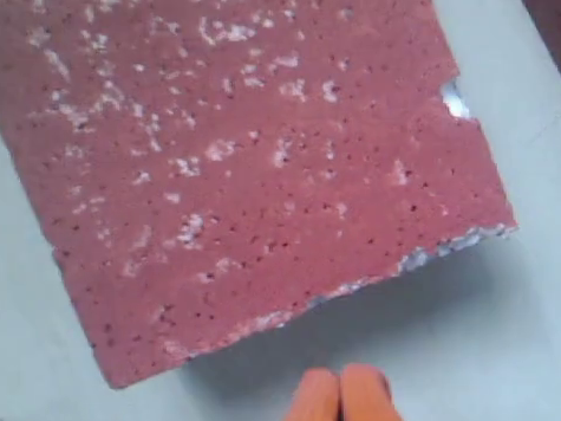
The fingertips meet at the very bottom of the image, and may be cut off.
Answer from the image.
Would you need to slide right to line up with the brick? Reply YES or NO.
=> NO
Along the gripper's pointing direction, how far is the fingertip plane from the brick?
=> 5 cm
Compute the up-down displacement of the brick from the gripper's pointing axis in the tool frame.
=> Up: 4 cm
